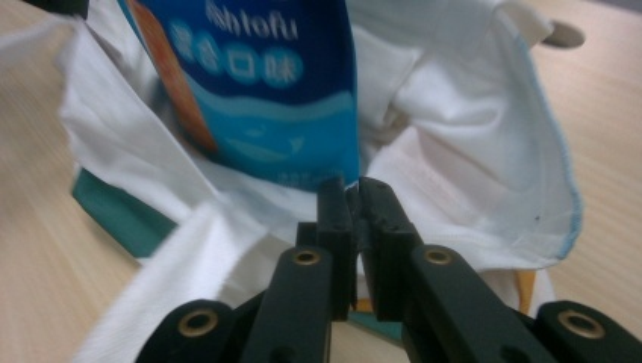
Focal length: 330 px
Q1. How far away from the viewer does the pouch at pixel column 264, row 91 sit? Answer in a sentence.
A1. The depth of the pouch at pixel column 264, row 91 is 13.2 cm.

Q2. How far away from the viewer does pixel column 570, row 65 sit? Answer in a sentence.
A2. The depth of pixel column 570, row 65 is 26.8 cm.

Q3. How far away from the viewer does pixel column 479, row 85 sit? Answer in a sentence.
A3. The depth of pixel column 479, row 85 is 16.0 cm.

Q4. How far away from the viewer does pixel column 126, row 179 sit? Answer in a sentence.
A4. The depth of pixel column 126, row 179 is 16.2 cm.

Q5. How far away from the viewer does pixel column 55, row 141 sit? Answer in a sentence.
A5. The depth of pixel column 55, row 141 is 24.1 cm.

